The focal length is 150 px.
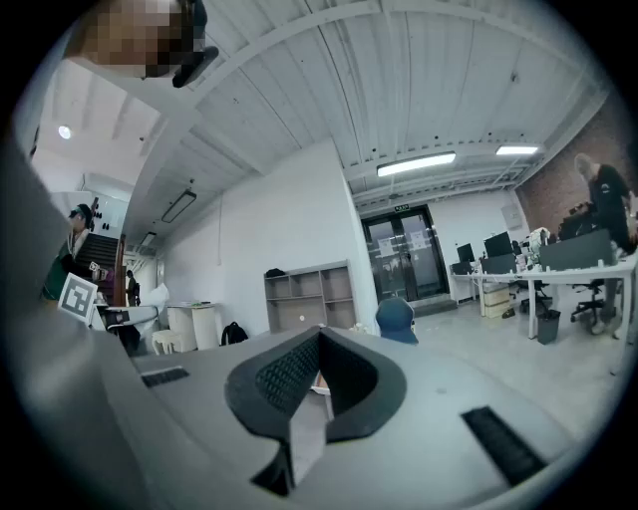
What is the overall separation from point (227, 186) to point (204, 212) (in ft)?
2.411

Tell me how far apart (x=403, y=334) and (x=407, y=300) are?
2255 mm

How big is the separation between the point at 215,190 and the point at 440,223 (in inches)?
192.14

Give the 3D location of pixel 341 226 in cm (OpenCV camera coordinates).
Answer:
(19.3, -22.0, 139.1)

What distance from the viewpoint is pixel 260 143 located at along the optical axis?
156.2 centimetres

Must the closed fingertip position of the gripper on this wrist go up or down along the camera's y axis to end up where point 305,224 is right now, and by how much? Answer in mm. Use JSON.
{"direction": "up", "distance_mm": 315}

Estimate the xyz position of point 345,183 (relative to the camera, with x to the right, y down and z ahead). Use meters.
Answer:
(0.281, -0.763, 1.626)

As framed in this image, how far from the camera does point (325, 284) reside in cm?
132.1

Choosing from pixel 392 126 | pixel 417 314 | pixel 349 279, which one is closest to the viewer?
pixel 349 279

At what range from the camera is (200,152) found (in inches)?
55.49

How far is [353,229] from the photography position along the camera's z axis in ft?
4.418

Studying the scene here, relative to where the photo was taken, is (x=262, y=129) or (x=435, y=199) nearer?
(x=262, y=129)

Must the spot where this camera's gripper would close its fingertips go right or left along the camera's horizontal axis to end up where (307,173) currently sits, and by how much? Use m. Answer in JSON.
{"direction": "left", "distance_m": 0.150}

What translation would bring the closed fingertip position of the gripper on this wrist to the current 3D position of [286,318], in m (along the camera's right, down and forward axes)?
(-0.350, 0.658, 1.340)

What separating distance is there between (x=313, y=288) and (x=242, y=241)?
1.153 meters

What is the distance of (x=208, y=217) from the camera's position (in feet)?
7.423

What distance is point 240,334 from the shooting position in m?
1.445

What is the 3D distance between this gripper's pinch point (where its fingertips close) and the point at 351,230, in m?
1.298

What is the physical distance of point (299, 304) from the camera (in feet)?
4.657

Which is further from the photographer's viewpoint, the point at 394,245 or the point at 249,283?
the point at 394,245

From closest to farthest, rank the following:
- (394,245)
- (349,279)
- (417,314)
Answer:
(349,279), (417,314), (394,245)

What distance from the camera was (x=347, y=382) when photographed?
71 millimetres

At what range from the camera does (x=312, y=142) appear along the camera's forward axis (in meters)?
1.692

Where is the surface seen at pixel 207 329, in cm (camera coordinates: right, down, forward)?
(-137.8, 96.9, 143.5)

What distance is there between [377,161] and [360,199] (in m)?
0.996

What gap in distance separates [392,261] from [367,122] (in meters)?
3.044

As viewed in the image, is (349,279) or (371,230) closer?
(349,279)
